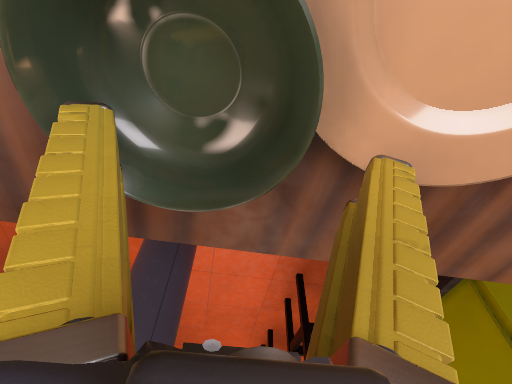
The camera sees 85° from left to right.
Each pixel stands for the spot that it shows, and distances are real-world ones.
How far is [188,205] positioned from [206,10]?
0.362 feet

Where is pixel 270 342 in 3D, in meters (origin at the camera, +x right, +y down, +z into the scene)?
(0.105, 1.091, 2.011)

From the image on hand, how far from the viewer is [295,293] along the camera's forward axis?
69.28 inches

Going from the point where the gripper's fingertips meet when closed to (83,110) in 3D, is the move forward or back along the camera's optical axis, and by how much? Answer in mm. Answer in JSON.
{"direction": "back", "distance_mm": 33}

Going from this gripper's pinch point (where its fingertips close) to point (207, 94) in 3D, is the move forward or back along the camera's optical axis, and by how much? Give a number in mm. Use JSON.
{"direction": "forward", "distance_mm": 32}

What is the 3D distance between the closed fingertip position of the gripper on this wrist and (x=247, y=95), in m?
0.054

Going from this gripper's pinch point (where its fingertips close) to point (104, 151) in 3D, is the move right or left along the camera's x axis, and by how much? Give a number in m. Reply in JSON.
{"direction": "left", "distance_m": 0.047}

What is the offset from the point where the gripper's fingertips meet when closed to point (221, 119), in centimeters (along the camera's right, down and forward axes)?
(-1.7, -3.5, 4.0)

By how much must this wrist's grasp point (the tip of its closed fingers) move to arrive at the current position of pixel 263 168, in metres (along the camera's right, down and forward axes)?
(0.011, -0.001, 0.024)

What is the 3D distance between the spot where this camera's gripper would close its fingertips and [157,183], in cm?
6.9

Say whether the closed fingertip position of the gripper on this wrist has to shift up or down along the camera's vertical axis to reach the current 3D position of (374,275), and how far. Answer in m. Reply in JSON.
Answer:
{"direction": "down", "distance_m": 0.037}

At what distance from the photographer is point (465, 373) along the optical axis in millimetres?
1334

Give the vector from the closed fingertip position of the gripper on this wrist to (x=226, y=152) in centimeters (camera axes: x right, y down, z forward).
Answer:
(-1.4, -1.4, 4.5)

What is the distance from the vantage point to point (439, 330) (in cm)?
6.8

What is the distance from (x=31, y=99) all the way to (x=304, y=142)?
137 millimetres

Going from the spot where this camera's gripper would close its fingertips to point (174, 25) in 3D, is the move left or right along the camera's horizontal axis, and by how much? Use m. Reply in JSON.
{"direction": "left", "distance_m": 0.039}

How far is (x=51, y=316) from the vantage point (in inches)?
2.11

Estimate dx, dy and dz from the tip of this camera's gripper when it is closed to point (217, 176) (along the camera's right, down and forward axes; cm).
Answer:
(-2.0, 0.3, 4.2)

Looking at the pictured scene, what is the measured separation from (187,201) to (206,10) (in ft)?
0.356

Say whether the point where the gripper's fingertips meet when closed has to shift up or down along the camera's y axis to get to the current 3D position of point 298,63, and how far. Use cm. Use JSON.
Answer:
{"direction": "up", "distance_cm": 4.9}
